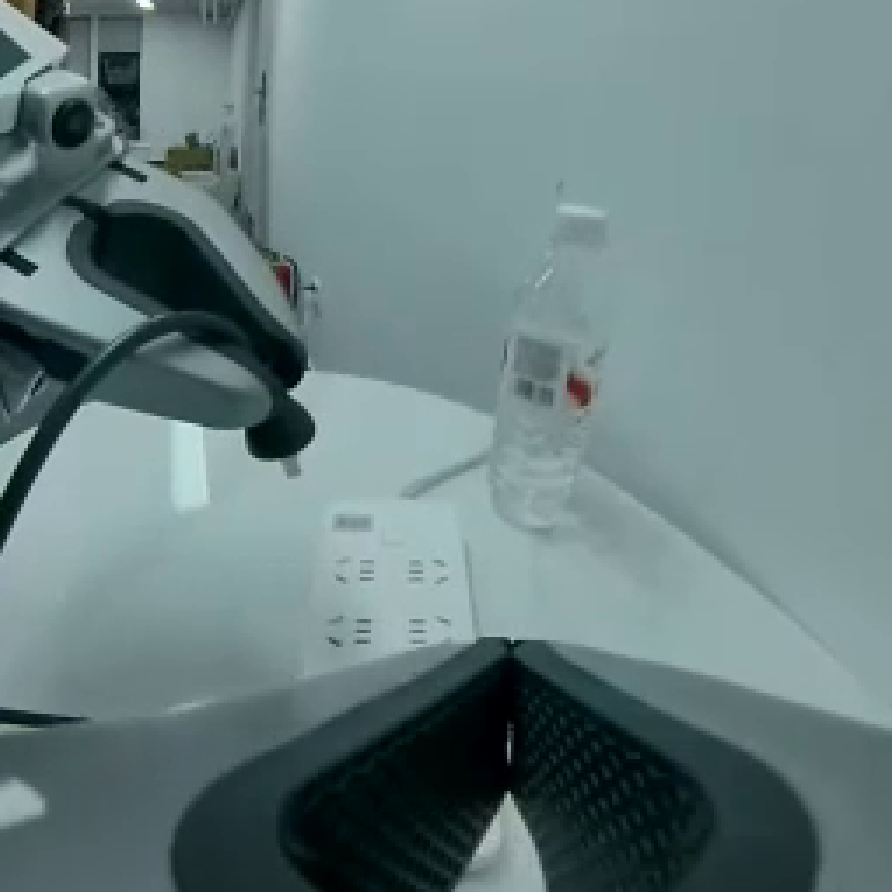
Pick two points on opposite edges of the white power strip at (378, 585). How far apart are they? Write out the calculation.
True size ≈ 9.0 cm
Opposite edges: (316, 585), (470, 585)
Size in pixels = 470 − 316 = 154 px
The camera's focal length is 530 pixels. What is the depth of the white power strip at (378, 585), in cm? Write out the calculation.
Depth = focal length × true size / size in pixels = 530 × 9.0 / 154 = 31.0 cm
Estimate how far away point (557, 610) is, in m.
0.329
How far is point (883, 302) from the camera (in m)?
0.275
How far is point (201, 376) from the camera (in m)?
0.150
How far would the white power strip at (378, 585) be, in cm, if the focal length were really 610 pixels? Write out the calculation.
Depth = focal length × true size / size in pixels = 610 × 9.0 / 154 = 35.6 cm
